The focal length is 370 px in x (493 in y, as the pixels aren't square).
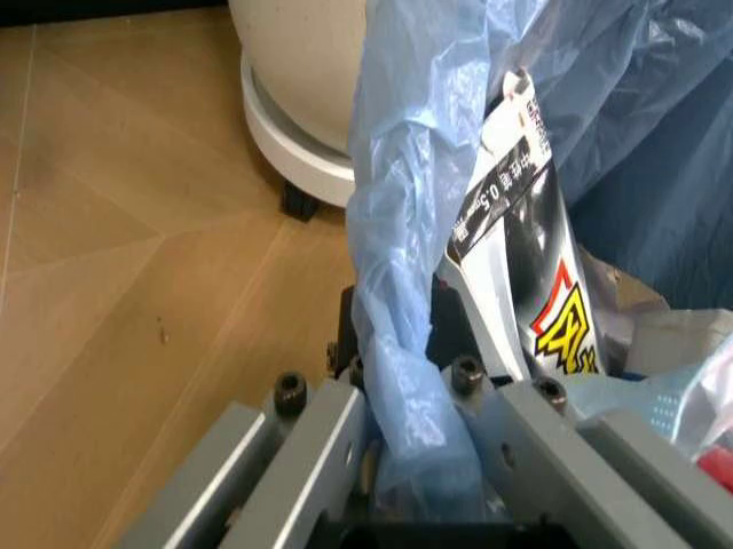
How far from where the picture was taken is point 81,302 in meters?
0.51

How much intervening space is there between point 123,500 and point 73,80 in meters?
0.58

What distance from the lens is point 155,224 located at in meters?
0.57

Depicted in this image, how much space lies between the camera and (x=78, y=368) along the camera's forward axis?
0.47m

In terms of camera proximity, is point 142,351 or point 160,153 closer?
point 142,351

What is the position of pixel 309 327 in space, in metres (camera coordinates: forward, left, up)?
(0.529, 0.078, -0.054)

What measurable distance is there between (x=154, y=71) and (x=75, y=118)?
0.15 metres

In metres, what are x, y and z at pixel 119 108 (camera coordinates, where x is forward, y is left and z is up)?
(0.655, 0.433, 0.222)

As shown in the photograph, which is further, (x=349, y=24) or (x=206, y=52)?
(x=206, y=52)

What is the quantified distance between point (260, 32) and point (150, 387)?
352 millimetres

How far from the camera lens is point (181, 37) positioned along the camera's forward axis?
748 mm

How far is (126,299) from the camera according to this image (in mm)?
516

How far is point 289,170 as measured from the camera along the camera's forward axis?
1.744 feet

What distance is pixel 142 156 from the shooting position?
0.62m

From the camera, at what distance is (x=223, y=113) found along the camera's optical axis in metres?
0.68

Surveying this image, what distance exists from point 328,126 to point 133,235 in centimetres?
32.8

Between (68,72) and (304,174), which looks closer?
(304,174)
